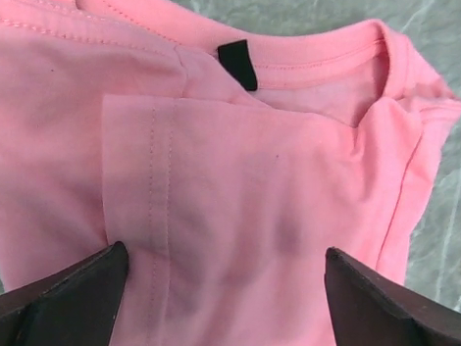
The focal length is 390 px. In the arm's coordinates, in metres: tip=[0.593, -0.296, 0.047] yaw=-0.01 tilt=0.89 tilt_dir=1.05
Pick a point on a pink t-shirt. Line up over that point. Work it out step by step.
Pink t-shirt: pixel (106, 130)
Going straight down, the gripper lands at: (206, 246)
Error right in the image: about -0.038 m
Error up in the image: about 0.047 m
Image right, in the arm's axes = (cos(yaw), sin(yaw)) = (cos(-0.01), sin(-0.01)) = (1.000, -0.010)
Image up, in the arm's axes = (-sin(yaw), cos(yaw)) = (0.010, 1.000)
Move = error right * image right + error up * image up = -0.038 * (1.000, -0.010) + 0.047 * (0.010, 1.000) = (-0.038, 0.047) m
Goal = tip + move = (0.593, -0.296) + (-0.038, 0.047) = (0.555, -0.249) m
Distance to move = sqrt((-0.038)^2 + 0.047^2) = 0.060 m
Lined up before the move (within 0.02 m)? 0.060 >= 0.02, so no
